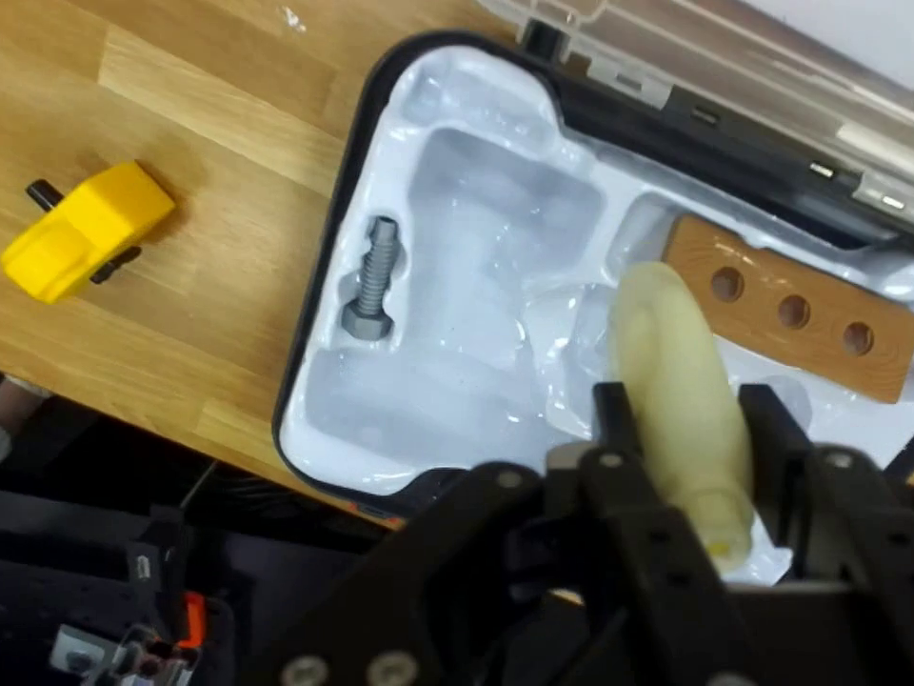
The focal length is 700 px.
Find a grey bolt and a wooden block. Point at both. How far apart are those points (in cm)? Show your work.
Grey bolt: pixel (364, 317), depth ≈ 27.7 cm
Wooden block: pixel (778, 308), depth ≈ 28.3 cm
Gap in the image plane ≈ 16.6 cm
Depth gap = 28.3 - 27.7 = 0.6 cm
Total distance = √(gap in the image plane² + depth gap²) = √(16.6² + 0.6²) = 16.6 cm
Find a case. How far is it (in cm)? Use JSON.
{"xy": [533, 155], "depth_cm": 25.7}
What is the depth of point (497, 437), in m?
0.315
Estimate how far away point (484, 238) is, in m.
0.284
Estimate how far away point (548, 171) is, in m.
0.262
